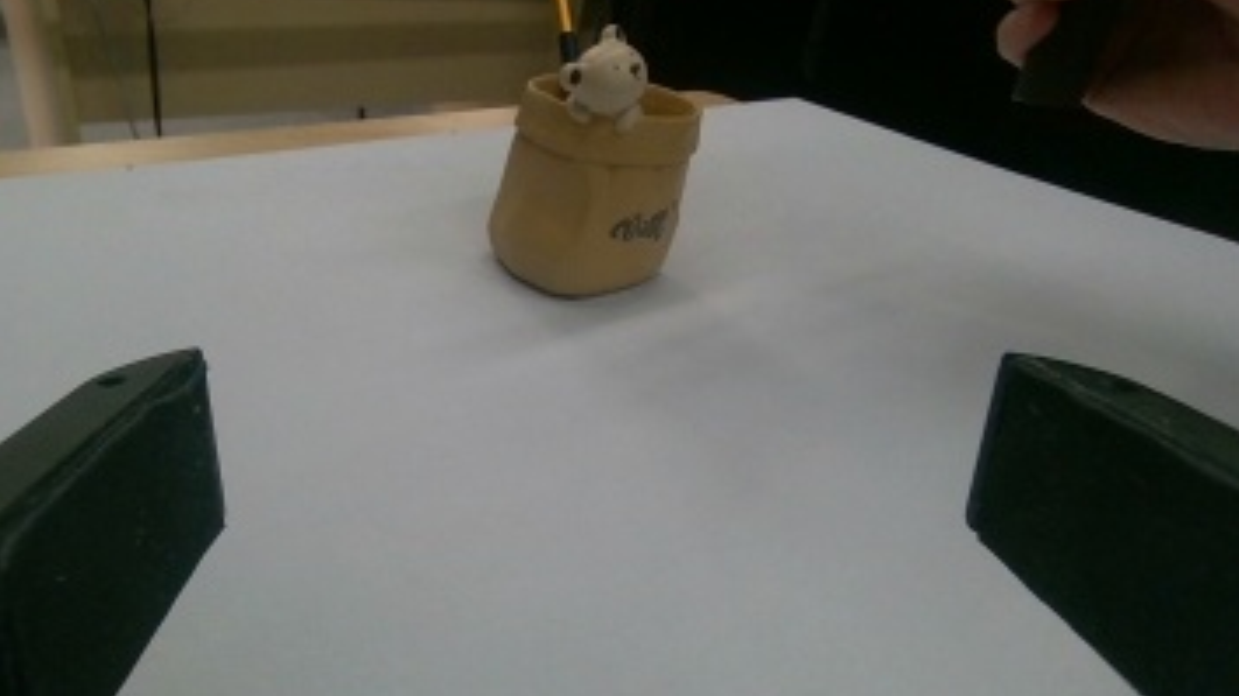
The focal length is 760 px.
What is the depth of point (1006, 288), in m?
0.399
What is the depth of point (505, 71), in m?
1.931
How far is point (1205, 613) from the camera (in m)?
0.068
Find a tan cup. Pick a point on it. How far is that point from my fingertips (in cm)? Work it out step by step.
Where the fingertips would meet: at (580, 380), depth ≈ 11.2 cm
Tan cup: at (582, 218), depth ≈ 30.4 cm
Forward = object depth - fingertip depth = 30.4 - 11.2 = 19.2 cm
Right of the fingertips ≈ 1.8 cm
Down from the fingertips ≈ -6.2 cm
Straight-line distance = sqrt(forward^2 + right^2 + down^2) = sqrt(19.2^2 + 1.8^2 + (-6.2)^2) = 20.3 cm
